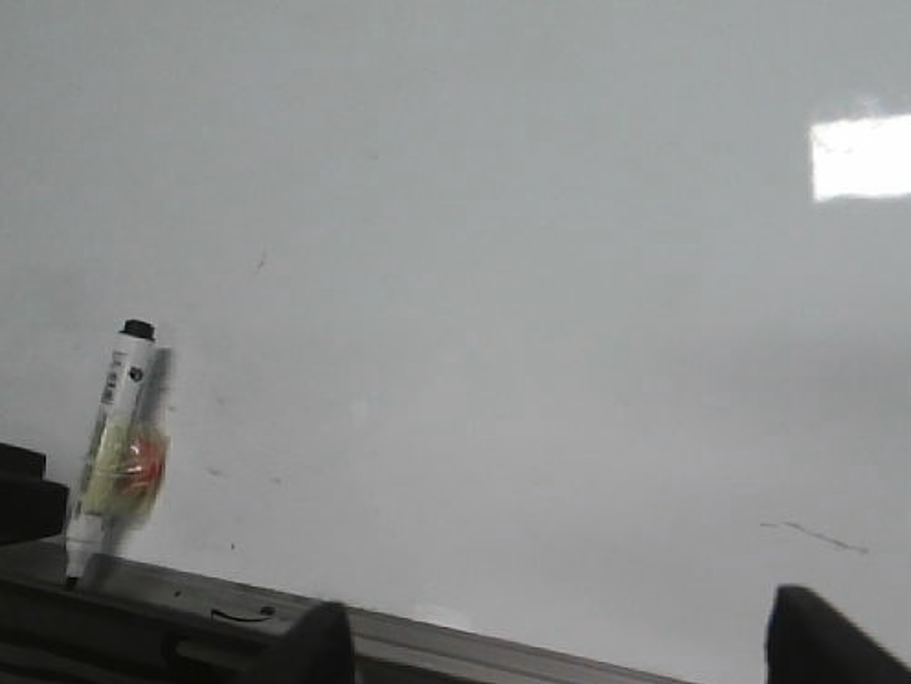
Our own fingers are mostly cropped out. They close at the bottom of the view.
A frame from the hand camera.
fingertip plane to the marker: 289 mm.
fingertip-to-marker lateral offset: Left 219 mm.
